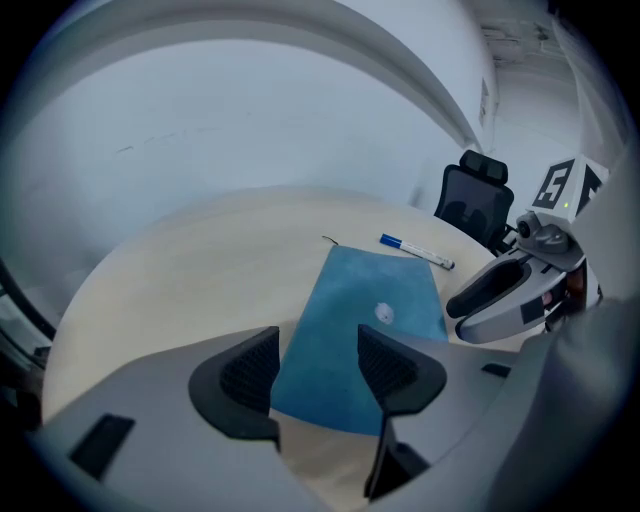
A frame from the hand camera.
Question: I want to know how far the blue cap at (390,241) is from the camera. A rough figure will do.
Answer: 27 cm.

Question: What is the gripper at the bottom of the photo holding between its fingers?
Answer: It does not appear to be holding anything, as its fingers are open and empty.

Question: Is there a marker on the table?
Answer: Yes, there is a marker lying on the table.

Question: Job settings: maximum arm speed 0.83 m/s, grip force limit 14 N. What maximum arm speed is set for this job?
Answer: The maximum arm speed is set to 0.83 m/s.

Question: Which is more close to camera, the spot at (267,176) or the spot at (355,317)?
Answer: The spot at (355,317).

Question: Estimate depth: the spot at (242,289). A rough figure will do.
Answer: 17 cm.

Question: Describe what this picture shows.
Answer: A robot gripper is held over a light-coloured round table with a blue folder-like sheet and a marker on it, while another gripper and an office chair are visible on the right.

